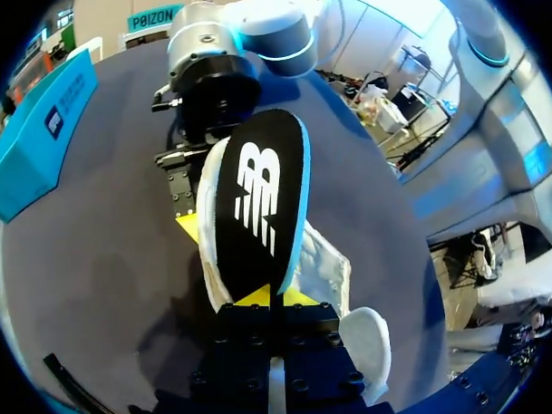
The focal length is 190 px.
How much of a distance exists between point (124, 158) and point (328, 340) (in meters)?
0.323

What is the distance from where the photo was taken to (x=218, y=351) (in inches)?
2.24

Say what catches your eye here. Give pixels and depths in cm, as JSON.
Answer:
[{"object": "insole", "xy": [262, 198], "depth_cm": 10.0}]

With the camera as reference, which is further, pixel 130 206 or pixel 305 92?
pixel 305 92

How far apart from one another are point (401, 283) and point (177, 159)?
34.9 cm

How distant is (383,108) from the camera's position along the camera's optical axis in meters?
1.663

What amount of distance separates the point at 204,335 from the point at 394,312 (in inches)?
10.51

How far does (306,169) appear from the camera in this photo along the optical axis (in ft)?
0.289

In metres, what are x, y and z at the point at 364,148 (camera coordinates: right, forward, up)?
(0.179, 0.345, 0.120)

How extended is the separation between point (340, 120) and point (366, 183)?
0.159 metres

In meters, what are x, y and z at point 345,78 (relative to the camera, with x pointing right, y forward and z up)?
(0.942, 2.054, 1.761)

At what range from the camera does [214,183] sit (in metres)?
0.134

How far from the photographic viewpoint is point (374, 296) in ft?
0.733

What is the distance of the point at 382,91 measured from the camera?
67.18 inches

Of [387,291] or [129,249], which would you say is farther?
[387,291]

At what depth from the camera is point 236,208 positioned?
0.113m

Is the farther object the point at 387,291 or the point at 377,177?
the point at 377,177

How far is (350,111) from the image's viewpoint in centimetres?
39.5
